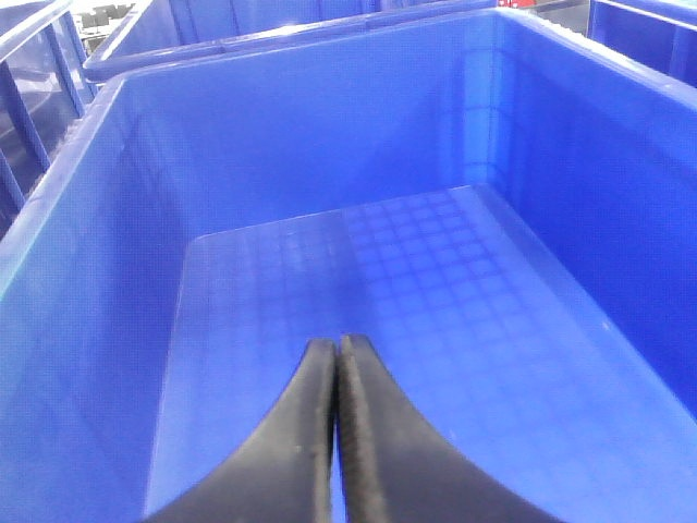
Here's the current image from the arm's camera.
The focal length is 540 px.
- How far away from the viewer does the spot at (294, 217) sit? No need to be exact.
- Roughly 20 inches.
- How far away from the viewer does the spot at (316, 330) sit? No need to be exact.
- Roughly 15 inches.
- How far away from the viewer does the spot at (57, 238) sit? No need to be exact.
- Roughly 10 inches.
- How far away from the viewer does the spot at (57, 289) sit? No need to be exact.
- Roughly 10 inches.
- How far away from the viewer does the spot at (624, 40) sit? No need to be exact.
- Roughly 18 inches.
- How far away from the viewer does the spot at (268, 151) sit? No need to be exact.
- Roughly 19 inches.
